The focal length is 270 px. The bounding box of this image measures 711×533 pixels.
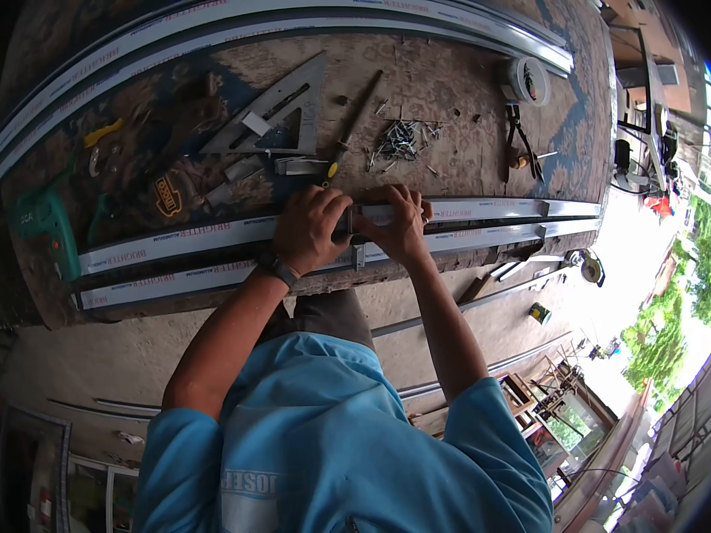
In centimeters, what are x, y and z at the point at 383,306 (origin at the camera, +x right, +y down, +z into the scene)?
(17.4, 24.4, 165.9)

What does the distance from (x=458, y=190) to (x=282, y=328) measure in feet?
1.489

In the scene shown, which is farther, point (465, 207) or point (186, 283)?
point (465, 207)

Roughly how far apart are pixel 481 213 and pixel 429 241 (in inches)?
6.09

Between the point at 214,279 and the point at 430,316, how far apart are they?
34.3cm

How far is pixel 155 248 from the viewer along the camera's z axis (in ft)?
1.132

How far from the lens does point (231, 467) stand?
175 mm

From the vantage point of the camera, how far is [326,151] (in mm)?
401

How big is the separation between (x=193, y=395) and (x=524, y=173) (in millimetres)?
827

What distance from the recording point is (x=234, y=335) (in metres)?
0.317

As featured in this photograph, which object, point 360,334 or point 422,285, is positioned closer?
point 422,285

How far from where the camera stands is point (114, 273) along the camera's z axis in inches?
13.63

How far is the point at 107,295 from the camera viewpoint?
33.5 cm

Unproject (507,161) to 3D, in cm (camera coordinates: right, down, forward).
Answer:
(36.4, -24.9, 54.3)

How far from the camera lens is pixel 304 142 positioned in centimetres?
38.5

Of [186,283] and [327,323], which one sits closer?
[186,283]

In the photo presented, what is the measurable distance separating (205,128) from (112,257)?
0.261 m

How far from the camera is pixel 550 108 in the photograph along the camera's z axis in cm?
52.6

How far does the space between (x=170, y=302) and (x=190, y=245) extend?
5.03 inches

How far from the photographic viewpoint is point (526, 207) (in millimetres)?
609

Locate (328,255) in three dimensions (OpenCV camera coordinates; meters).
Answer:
(-0.041, -0.016, 0.416)
